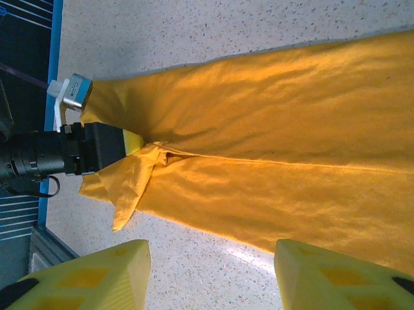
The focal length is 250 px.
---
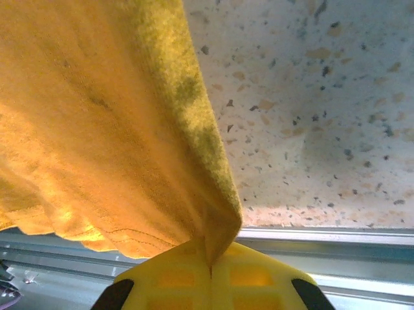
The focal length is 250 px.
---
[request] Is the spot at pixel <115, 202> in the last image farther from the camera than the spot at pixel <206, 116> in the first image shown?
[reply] No
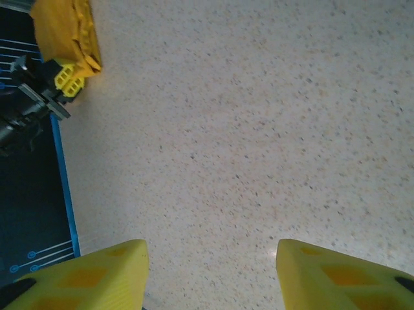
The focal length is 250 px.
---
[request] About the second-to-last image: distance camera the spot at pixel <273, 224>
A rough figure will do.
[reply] 11 cm
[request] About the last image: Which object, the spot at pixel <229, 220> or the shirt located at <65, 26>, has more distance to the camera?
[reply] The shirt located at <65, 26>
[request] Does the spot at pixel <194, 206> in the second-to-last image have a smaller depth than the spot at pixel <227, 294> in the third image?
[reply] Yes
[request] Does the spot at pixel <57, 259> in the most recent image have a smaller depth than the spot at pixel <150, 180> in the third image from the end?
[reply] No
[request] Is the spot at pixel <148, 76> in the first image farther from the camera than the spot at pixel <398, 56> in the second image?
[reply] Yes
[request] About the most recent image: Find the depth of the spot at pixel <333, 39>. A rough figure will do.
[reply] 20 cm
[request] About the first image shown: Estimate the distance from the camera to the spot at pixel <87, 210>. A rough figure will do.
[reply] 50 cm
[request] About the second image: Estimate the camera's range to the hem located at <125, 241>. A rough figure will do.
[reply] 13 cm
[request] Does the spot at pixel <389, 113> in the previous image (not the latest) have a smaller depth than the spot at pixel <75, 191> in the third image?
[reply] Yes
